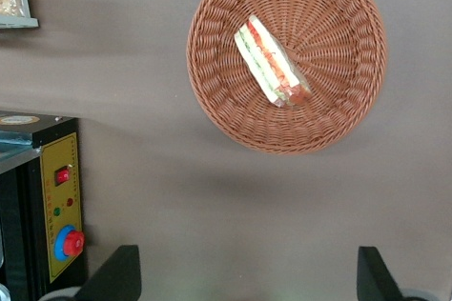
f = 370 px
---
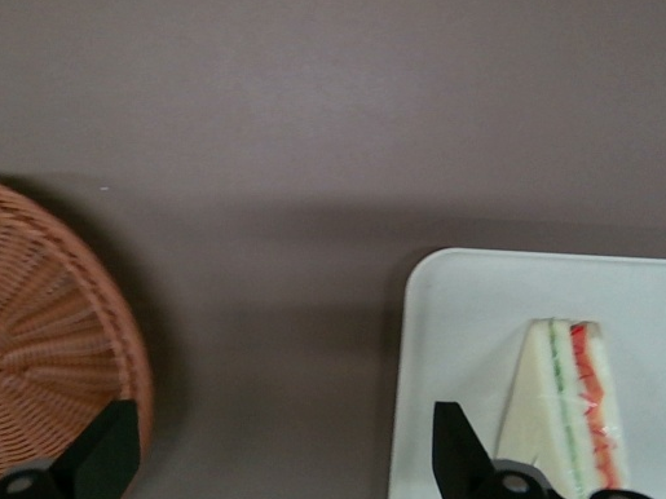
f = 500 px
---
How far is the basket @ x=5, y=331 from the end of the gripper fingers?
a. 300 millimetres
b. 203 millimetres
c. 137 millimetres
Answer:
a. 300 millimetres
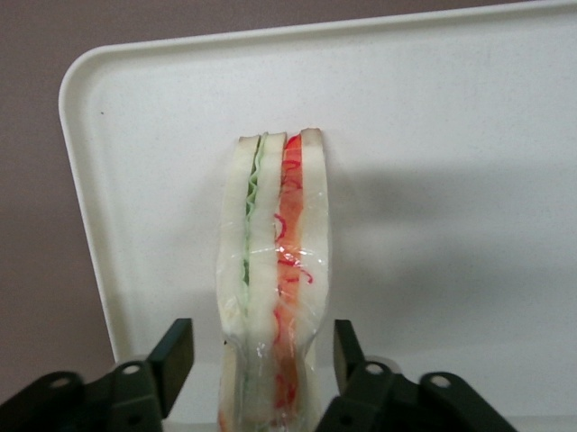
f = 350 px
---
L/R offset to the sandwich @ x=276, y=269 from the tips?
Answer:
6 millimetres to the right.
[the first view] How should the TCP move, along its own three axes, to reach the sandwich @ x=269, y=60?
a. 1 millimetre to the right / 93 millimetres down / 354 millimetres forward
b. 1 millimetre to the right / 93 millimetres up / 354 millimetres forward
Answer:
b. 1 millimetre to the right / 93 millimetres up / 354 millimetres forward
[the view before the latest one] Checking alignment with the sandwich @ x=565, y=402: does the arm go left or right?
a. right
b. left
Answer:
a. right
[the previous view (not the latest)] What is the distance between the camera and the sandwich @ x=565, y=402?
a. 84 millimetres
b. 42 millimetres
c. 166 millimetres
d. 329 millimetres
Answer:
d. 329 millimetres
